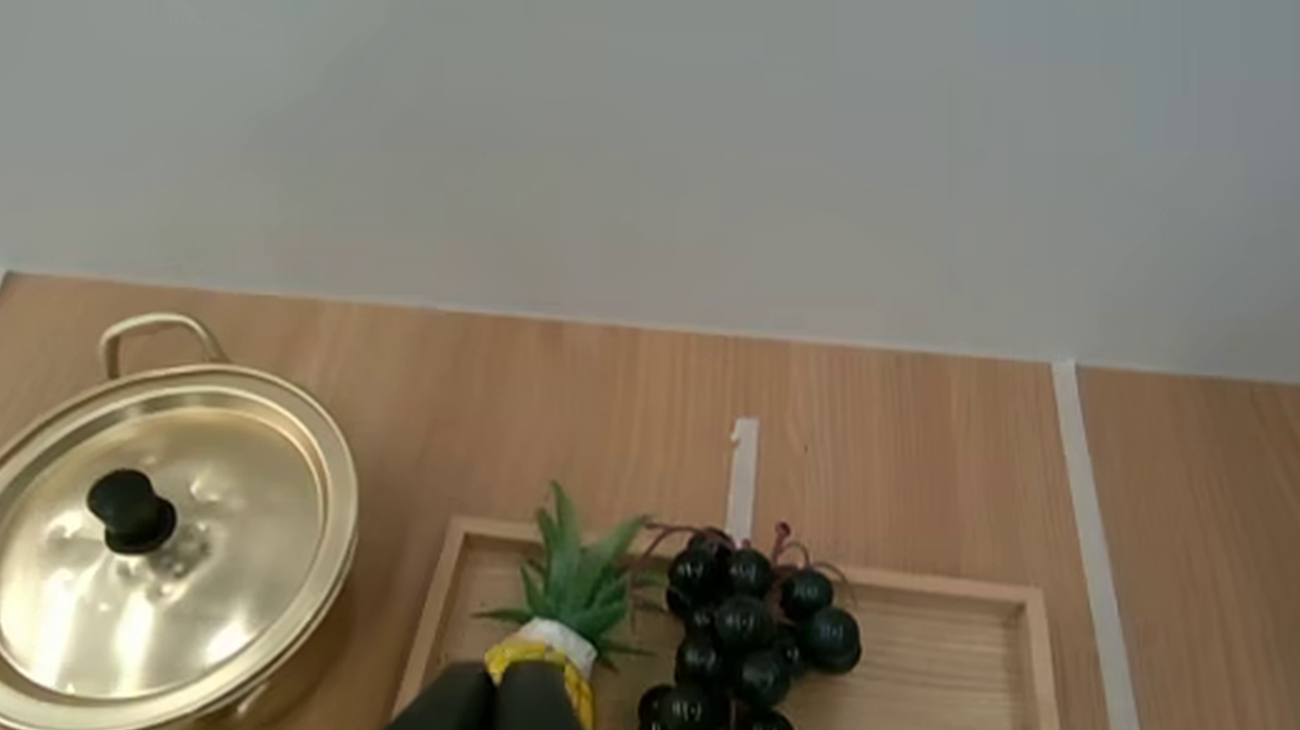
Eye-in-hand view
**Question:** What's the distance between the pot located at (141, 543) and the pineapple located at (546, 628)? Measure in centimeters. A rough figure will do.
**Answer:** 16 cm

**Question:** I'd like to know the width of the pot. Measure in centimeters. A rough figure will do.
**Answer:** 16 cm

